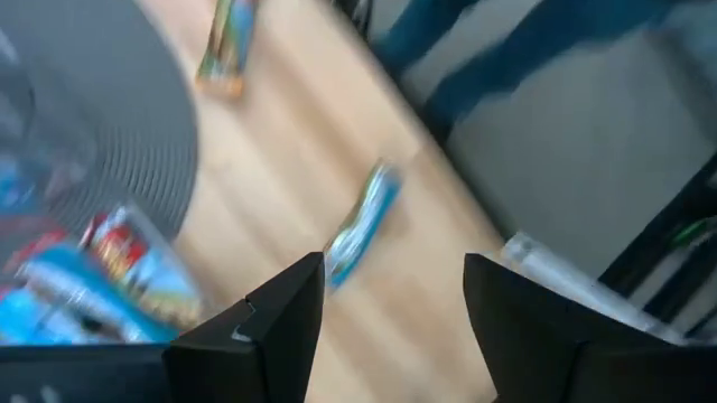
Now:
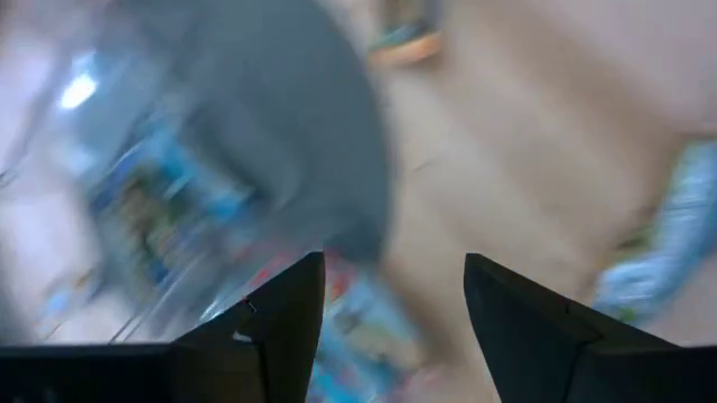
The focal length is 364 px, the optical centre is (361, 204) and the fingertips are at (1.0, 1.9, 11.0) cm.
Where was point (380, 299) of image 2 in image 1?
[169, 270]
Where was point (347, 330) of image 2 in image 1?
[137, 295]
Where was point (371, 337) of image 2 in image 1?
[159, 300]
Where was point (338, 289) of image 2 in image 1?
[130, 260]
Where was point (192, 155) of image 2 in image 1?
out of view
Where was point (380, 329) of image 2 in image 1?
[167, 294]
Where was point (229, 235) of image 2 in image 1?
out of view
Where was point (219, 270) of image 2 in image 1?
out of view
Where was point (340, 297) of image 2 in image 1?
[131, 267]
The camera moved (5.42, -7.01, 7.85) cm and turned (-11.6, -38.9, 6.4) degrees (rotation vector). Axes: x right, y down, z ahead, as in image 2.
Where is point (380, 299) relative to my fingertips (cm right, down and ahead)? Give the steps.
Match in image 1: (169, 270)
Lens distortion: small
With the camera's turn undone = (169, 270) rotated by (11.6, 38.9, -6.4) degrees = (437, 196)
Shift in y = 196 - 299 = -103 px
Pixels from centre = 196 - 204 = -8 px
Depth = (focal length * move down - pixels from centre * move ahead) / shift = (364 * (-7.01) - (-8) * 7.85) / (-103) = (-2551.64 - (-62.8)) / (-103) = -2488.84 / (-103) = 24.2 cm
Right of the camera = (x - centre x) * depth / focal length = (380 - 361) * 24.2 / 364 = 1.3 cm
Down from the camera = (y - centre y) * depth / focal length = (299 - 204) * 24.2 / 364 = 6.3 cm
From the fingertips = (right, down, depth) - fingertips = (1.3, 6.3, 24.2) - (1.0, 1.9, 11.0) = (0.3, 4.4, 13.2) cm
Between the fingers? no
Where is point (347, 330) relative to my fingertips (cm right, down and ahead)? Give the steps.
Match in image 1: (137, 295)
Lens distortion: small
With the camera's turn undone = (137, 295) rotated by (11.6, 38.9, -6.4) degrees = (415, 218)
Shift in y = 218 - 330 = -112 px
Pixels from centre = 218 - 204 = 14 px
Depth = (focal length * move down - pixels from centre * move ahead) / shift = (364 * (-7.01) - 14 * 7.85) / (-112) = (-2551.64 - 109.9) / (-112) = -2661.54 / (-112) = 23.8 cm
Right of the camera = (x - centre x) * depth / focal length = (347 - 361) * 23.8 / 364 = -0.9 cm
Down from the camera = (y - centre y) * depth / focal length = (330 - 204) * 23.8 / 364 = 8.2 cm
From the fingertips = (right, down, depth) - fingertips = (-0.9, 8.2, 23.8) - (1.0, 1.9, 11.0) = (-1.9, 6.3, 12.8) cm
Between the fingers? no
